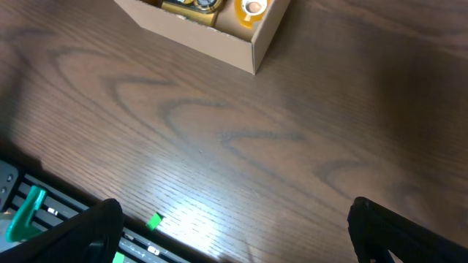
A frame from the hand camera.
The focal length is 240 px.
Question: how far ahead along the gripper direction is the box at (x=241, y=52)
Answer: About 8.3 in

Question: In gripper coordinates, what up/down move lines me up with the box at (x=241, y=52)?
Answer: 1.6 in up

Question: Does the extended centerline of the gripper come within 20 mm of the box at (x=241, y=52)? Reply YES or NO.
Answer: NO

